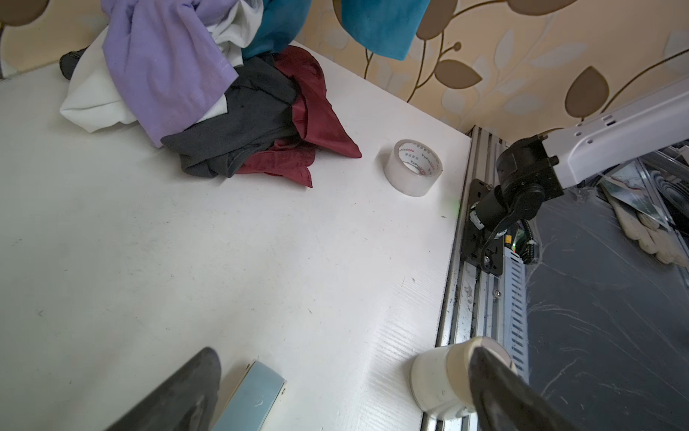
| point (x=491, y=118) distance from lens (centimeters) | 64.6 |
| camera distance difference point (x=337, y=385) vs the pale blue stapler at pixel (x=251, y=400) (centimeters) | 6.2 |
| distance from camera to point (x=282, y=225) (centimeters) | 36.0 |
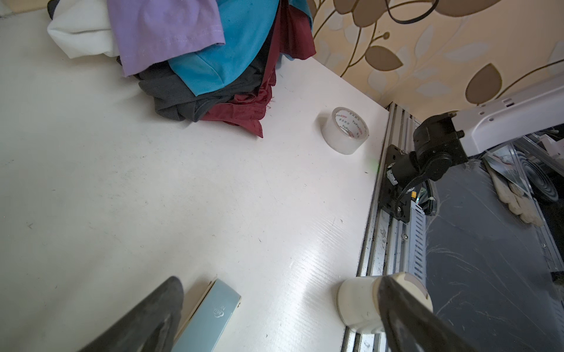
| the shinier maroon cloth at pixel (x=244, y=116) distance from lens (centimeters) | 38.5 |
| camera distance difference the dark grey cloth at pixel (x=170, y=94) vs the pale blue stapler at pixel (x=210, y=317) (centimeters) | 12.1 |
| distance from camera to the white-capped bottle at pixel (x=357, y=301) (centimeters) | 24.9 |
